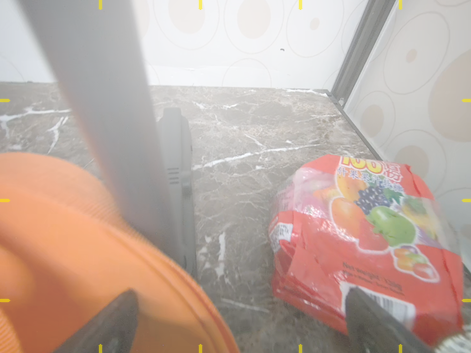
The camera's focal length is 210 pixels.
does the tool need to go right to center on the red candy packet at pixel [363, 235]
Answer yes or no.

yes

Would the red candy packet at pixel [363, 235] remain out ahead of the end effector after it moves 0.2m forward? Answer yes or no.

no

